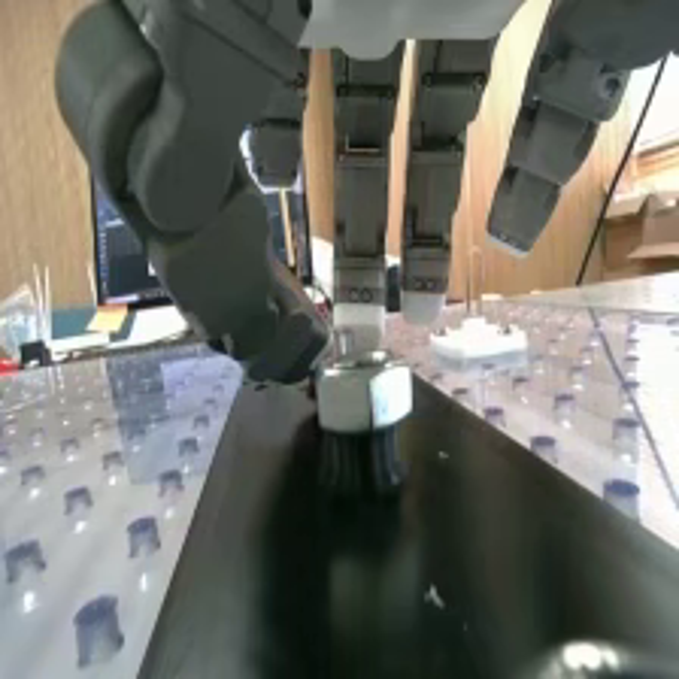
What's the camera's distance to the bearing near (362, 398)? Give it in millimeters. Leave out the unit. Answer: 76
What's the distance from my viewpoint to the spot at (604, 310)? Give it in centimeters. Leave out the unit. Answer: 28
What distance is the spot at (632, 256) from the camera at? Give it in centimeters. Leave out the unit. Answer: 266
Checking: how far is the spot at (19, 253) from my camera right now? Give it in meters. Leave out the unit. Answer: 2.39
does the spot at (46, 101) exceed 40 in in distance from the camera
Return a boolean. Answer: True
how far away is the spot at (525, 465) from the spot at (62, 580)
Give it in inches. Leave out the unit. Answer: 4
